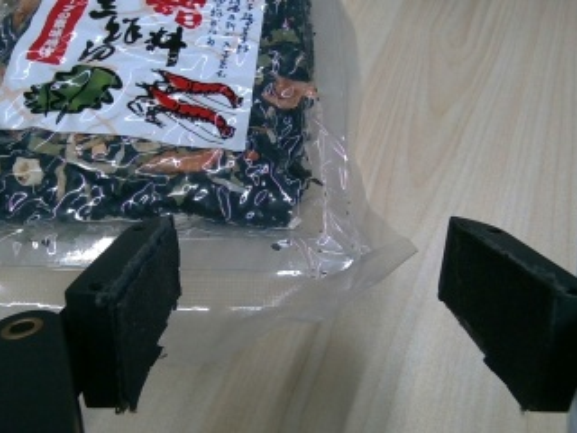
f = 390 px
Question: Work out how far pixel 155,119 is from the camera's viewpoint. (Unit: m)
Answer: Around 0.152 meters.

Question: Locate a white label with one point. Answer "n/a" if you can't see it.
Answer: 130,60

